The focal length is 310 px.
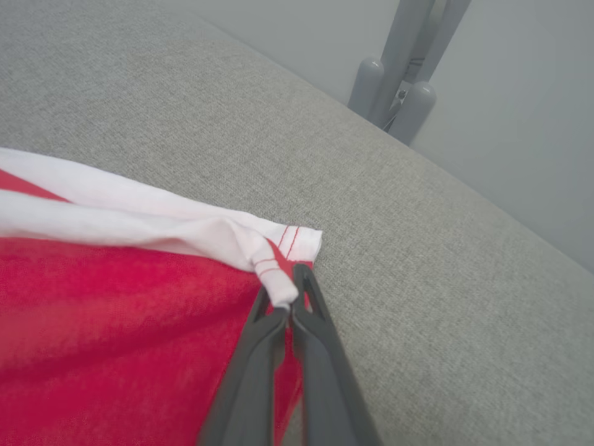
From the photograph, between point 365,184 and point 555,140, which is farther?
point 555,140

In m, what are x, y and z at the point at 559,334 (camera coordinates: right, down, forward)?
(0.128, 0.054, 0.146)

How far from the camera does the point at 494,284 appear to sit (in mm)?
156

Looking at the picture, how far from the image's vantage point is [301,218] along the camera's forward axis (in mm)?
159

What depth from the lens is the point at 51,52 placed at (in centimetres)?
21.1

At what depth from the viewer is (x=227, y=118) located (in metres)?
0.194

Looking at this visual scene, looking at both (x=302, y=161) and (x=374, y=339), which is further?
(x=302, y=161)

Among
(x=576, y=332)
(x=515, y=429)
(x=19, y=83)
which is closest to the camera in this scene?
(x=515, y=429)

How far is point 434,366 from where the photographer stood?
0.416ft

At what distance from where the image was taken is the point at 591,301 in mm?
162

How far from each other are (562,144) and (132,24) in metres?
0.406

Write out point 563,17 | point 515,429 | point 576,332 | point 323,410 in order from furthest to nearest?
1. point 563,17
2. point 576,332
3. point 515,429
4. point 323,410

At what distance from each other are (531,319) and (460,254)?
45mm

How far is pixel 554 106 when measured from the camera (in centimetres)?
29.1

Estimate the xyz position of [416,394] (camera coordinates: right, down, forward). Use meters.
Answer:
(0.049, 0.069, 0.119)

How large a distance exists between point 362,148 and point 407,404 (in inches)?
5.68

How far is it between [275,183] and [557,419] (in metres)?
0.168

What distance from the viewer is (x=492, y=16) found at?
273mm

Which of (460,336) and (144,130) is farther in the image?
(144,130)

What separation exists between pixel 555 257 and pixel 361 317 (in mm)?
130

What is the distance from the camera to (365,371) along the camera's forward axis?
12.1 cm

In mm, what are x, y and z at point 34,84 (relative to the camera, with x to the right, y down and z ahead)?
(-168, -89, 190)

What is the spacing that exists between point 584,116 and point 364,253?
29.1 centimetres
